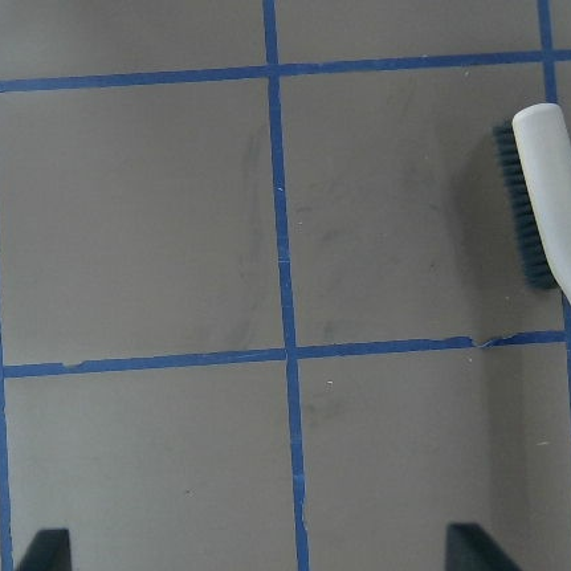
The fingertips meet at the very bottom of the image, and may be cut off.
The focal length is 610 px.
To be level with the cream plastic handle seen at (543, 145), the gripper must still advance 32.0 centimetres.
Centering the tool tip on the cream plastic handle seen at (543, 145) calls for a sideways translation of 24.2 centimetres right.
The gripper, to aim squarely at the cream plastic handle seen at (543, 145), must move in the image up.
